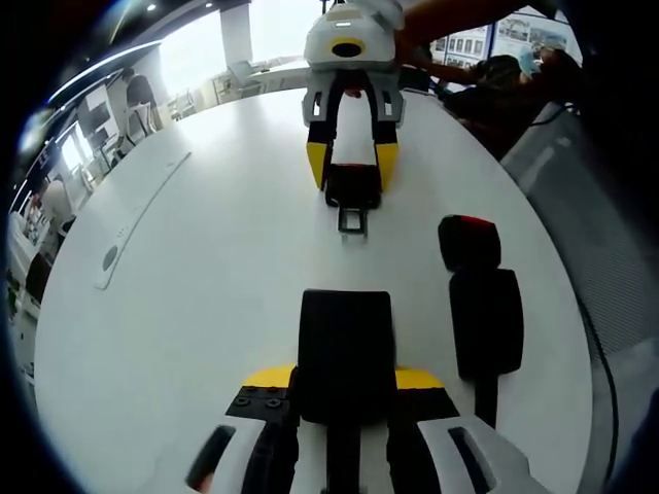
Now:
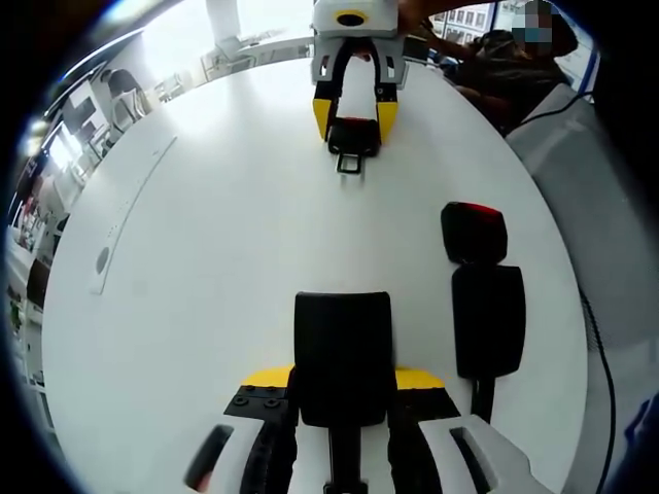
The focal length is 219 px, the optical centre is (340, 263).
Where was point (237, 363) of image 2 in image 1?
[238, 364]
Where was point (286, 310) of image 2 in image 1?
[290, 313]
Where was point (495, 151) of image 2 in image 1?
[489, 173]
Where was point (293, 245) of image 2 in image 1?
[300, 255]
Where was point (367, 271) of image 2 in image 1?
[368, 278]
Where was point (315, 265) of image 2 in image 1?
[320, 272]
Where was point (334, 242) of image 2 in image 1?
[337, 253]
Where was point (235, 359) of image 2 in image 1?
[236, 359]
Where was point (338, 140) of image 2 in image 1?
moved
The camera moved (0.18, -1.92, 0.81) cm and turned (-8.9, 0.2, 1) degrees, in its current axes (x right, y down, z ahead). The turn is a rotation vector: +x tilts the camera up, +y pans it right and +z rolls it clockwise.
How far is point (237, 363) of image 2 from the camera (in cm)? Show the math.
Same point in image 1: (238, 364)
Lens distortion: too large to triangulate
Depth by eye ≈ 12.5 cm
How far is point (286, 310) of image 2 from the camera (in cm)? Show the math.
Same point in image 1: (290, 313)
Lens distortion: small
With the camera's turn undone = (290, 313) rotated by (8.9, -0.2, -1) degrees = (291, 279)
Disparity in y = 279 - 310 = -31 px
Pixels from centre = 279 - 263 = 16 px
Depth = (focal length × move down - pixels from centre × move ahead) / disparity = (219 × (-1.92) - 16 × 0.81) / (-31) = (-420.48 - 12.96) / (-31) = -433.44 / (-31) = 14.0 cm
